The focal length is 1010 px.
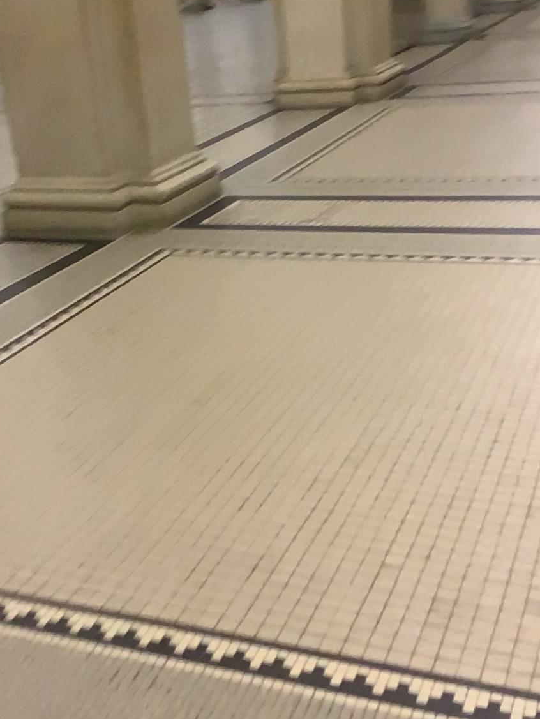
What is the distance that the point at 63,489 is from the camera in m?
2.68

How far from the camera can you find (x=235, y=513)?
2.49 m

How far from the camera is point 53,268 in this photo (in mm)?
4604

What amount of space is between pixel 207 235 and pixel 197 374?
1688 mm

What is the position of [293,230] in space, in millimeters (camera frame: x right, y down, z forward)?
(112, -619, 4843)

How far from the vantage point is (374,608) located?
6.84 feet

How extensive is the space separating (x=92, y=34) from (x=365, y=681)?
3.81m

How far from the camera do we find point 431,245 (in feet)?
14.7

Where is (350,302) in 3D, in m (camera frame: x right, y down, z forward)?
(0.31, -0.22, 3.83)

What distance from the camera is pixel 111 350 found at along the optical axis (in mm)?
3589

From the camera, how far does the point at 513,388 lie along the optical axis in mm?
3010

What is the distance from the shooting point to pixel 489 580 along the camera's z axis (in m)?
2.14

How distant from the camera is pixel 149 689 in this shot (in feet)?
6.31

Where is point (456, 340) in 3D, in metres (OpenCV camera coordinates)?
(0.62, -0.06, 3.39)
